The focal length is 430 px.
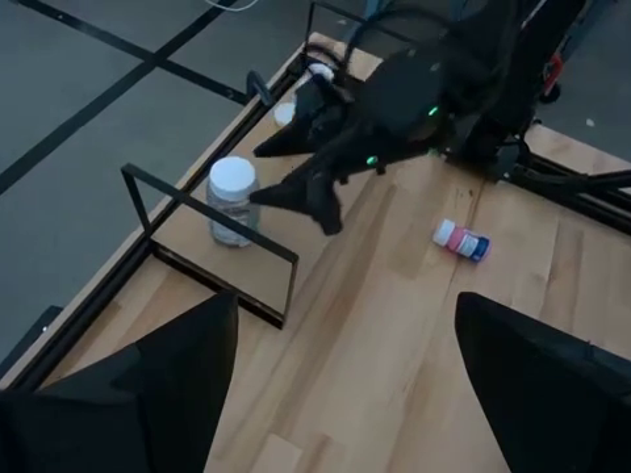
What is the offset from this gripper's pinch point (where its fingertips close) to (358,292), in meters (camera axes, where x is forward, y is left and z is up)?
(0.477, -0.048, -0.057)

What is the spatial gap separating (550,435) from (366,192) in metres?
0.623

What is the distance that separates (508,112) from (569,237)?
233 mm

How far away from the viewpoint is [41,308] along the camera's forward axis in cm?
134.0

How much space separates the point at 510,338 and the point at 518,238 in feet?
2.173

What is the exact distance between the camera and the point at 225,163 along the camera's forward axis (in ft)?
1.542

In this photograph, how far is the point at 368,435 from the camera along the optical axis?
1.608 ft

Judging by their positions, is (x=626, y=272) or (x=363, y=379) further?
(x=626, y=272)

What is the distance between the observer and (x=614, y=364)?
6.8cm

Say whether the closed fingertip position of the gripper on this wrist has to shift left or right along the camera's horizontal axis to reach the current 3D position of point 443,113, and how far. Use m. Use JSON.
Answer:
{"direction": "right", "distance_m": 0.102}

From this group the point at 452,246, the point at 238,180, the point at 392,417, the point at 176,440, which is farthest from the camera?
the point at 452,246

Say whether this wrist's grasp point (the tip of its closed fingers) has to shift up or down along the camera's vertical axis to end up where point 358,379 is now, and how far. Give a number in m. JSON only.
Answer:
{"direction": "down", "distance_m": 0.156}

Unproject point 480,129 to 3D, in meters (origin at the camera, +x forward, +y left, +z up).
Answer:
(0.704, -0.273, 0.178)

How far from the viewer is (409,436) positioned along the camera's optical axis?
0.495 metres

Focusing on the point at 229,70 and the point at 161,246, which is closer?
the point at 161,246

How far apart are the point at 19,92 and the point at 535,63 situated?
2.049 meters

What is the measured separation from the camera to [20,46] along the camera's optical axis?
1983 millimetres

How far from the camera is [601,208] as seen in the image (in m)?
0.722

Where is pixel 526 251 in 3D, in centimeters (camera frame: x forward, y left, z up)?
(66.6, -33.2, -2.4)

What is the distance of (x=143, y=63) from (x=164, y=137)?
505 millimetres

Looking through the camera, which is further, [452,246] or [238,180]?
[452,246]

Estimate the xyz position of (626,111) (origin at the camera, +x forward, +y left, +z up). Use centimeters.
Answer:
(229.2, -168.8, 68.2)

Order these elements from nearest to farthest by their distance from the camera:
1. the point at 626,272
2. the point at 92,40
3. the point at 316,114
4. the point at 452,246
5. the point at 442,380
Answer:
the point at 316,114 → the point at 442,380 → the point at 452,246 → the point at 626,272 → the point at 92,40

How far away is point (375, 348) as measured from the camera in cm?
54.7

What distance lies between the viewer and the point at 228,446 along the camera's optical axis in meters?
0.464

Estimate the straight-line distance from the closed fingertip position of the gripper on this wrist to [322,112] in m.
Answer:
0.328

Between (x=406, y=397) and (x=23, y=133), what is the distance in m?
1.862
